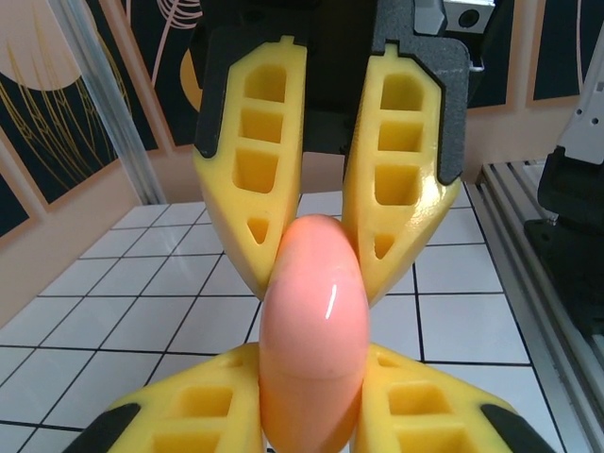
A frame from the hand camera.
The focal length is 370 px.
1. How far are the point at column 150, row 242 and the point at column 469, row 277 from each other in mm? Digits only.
545
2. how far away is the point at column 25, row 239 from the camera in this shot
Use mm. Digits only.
598
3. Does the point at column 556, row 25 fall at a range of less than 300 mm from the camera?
nope
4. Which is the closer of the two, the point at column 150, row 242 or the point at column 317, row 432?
point at column 317, row 432
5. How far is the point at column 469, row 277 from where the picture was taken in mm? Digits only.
464
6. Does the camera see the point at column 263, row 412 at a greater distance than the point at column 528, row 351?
nope
